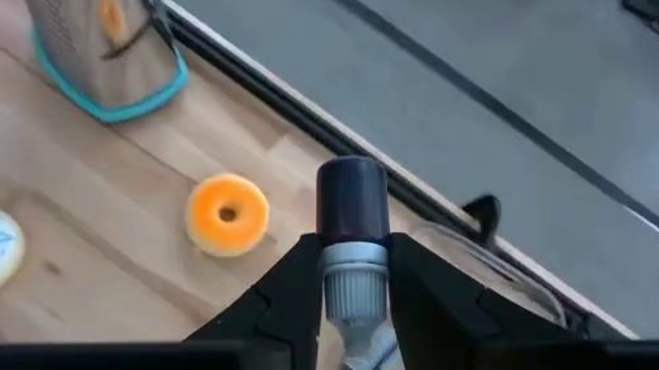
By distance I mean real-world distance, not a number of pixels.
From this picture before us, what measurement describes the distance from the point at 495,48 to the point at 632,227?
0.99 metres

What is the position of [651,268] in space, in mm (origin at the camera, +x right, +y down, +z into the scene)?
(1328, 343, 1753)

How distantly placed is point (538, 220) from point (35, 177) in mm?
1724

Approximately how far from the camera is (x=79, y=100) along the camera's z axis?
0.42 m

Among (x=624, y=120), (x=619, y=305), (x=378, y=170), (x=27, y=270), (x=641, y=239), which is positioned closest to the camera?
(x=378, y=170)

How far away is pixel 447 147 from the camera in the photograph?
5.661ft

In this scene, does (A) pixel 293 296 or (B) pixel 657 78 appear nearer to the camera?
(A) pixel 293 296

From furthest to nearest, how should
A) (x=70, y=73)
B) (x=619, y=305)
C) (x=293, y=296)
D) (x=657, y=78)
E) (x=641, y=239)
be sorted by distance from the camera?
(x=657, y=78)
(x=641, y=239)
(x=619, y=305)
(x=70, y=73)
(x=293, y=296)

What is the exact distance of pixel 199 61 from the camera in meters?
0.50

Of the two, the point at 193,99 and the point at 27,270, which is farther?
the point at 193,99

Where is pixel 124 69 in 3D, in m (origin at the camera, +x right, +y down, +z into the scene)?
(-0.194, -0.109, 0.395)

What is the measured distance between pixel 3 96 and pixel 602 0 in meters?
2.87

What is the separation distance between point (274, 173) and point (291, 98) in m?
0.09

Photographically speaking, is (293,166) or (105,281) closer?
(105,281)

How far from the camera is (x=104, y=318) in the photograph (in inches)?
14.93

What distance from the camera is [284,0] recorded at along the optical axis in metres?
1.80

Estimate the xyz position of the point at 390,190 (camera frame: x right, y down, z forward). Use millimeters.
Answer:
(72, 6, 504)

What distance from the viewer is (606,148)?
6.384 ft

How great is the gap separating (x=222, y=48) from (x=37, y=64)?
0.20m

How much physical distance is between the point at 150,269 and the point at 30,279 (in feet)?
0.33

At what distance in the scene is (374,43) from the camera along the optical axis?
183.6cm

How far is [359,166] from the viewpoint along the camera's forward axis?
0.11m

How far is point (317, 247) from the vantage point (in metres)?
0.10
